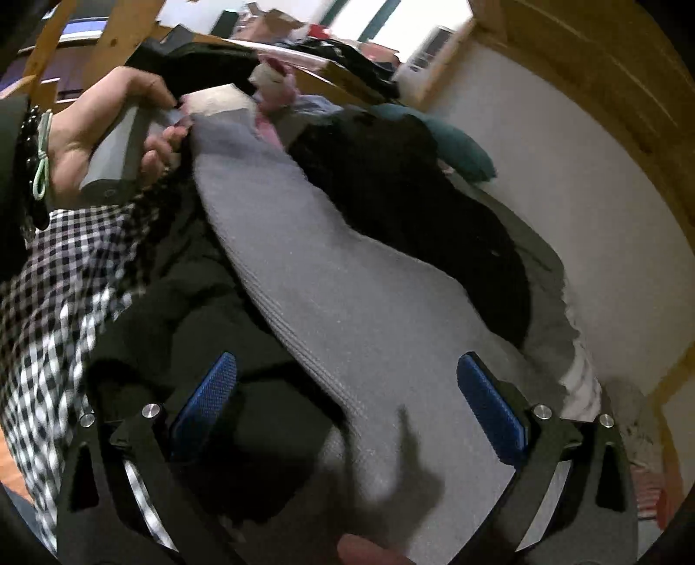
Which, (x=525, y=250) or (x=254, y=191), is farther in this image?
(x=525, y=250)

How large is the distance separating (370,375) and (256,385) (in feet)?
0.228

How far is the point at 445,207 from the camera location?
395mm

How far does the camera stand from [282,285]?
0.570ft

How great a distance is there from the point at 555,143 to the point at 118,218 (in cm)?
130.1

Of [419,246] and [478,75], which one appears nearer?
[419,246]

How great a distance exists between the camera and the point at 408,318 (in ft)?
0.694

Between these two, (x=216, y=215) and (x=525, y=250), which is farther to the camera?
(x=525, y=250)

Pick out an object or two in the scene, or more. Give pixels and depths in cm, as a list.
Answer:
- grey knitted sweater (348, 330): 17.6 cm

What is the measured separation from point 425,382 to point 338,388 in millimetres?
71

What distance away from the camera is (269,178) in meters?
0.261

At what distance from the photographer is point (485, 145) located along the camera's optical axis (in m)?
0.911

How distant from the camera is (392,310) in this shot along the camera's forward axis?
0.211 meters

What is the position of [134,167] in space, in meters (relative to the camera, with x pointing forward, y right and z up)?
(0.109, -0.122, 0.067)

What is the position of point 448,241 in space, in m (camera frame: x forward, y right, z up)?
(0.372, 0.151, 0.060)

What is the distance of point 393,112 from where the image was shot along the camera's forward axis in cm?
64.6

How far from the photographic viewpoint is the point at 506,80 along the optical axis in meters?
0.753

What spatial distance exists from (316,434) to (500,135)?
3.957 feet
